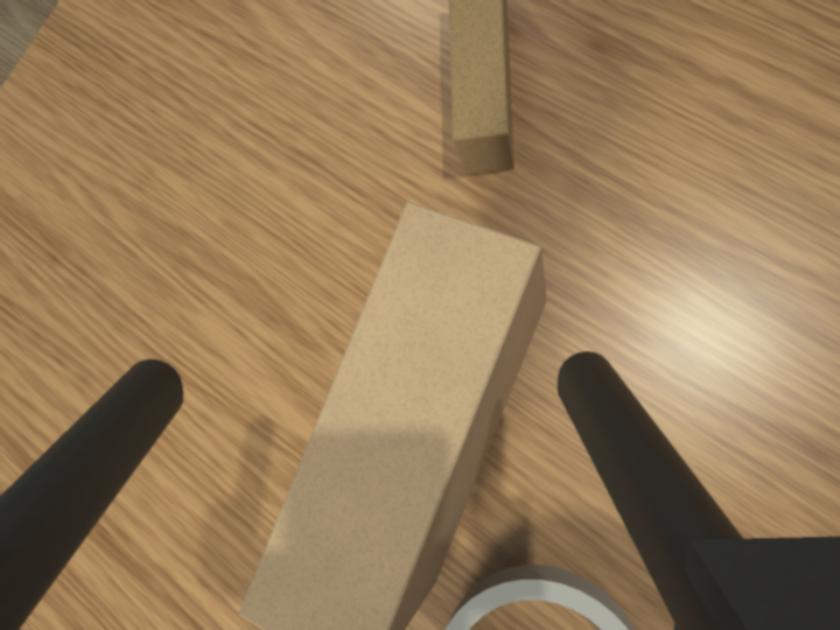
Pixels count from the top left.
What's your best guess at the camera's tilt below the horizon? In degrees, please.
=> 75
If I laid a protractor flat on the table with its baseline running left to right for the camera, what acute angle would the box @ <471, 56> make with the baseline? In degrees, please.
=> 89
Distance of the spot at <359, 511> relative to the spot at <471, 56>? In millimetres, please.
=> 203
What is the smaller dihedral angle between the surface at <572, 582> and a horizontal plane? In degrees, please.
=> 89
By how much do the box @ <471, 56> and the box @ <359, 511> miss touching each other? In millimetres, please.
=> 50
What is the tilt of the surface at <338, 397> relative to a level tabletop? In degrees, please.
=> 0
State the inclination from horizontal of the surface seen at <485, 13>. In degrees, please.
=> 0
